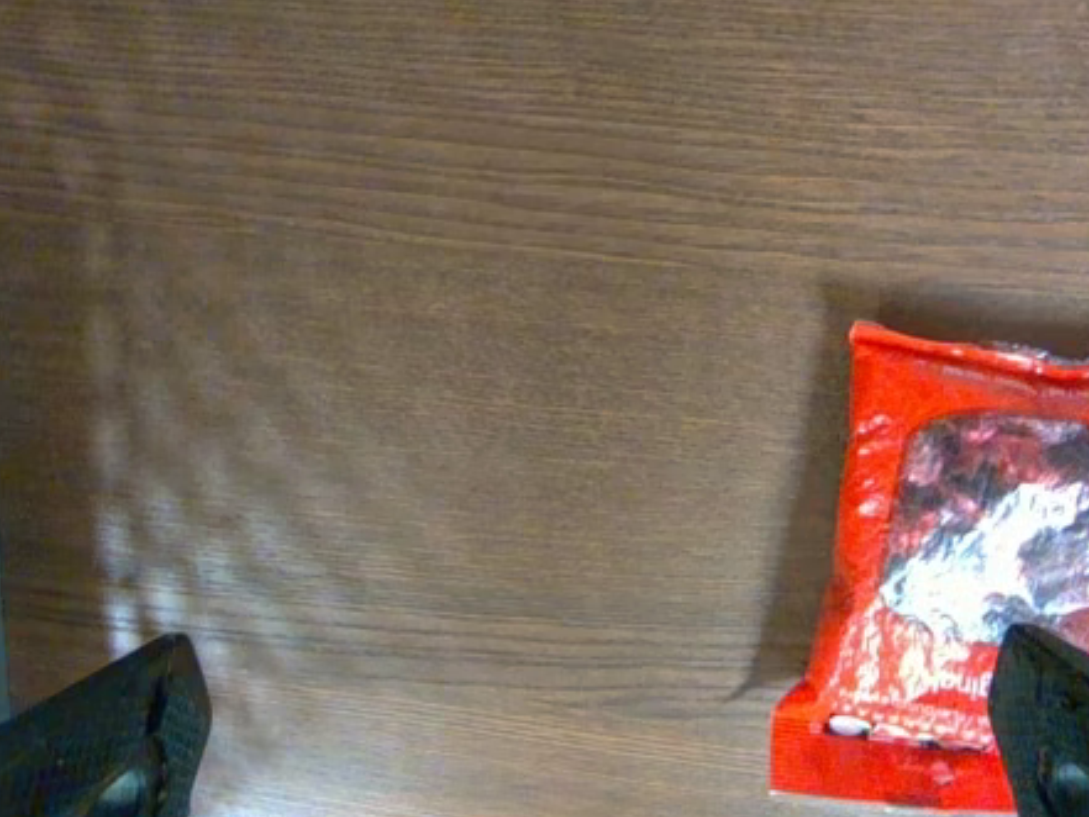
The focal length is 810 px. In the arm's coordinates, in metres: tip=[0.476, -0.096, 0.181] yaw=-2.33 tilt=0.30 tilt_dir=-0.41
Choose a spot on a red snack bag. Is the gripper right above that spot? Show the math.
Red snack bag: pixel (1023, 450)
Where the gripper would land: (661, 395)
Error right in the image ≈ 0.112 m
Error up in the image ≈ -0.009 m
Image right, in the arm's axes = (cos(yaw), sin(yaw)) = (cos(-2.33), sin(-2.33)) = (-0.688, -0.725)
Image up, in the arm's axes = (-sin(yaw), cos(yaw)) = (0.725, -0.688)
Move = error right × image right + error up × image up = 0.112 × (-0.688, -0.725) + (-0.009) × (0.725, -0.688) = (-0.084, -0.075) m
Target = tip + move = (0.476, -0.096) + (-0.084, -0.075) = (0.392, -0.171) m
Distance to move = √((-0.084)² + (-0.075)²) = 0.113 m
Lined up (within 0.02 m)? 0.113 ≥ 0.02, so no
